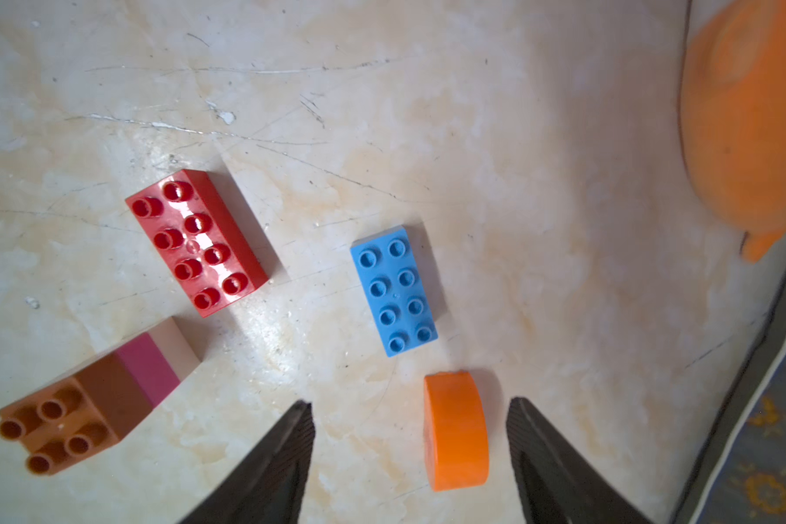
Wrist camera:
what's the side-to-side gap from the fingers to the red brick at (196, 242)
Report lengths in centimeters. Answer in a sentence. Lining my fingers up with the red brick at (196, 242) takes a sideways move of 10.7 cm to the left.
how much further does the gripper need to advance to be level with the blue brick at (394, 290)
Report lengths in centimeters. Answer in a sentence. Along the tool axis, the blue brick at (394, 290) sits beyond the tool tip by 7.7 cm.
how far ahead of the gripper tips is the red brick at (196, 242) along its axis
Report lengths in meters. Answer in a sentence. The forward distance from the fingertips along the gripper's axis to the red brick at (196, 242) is 0.072 m.
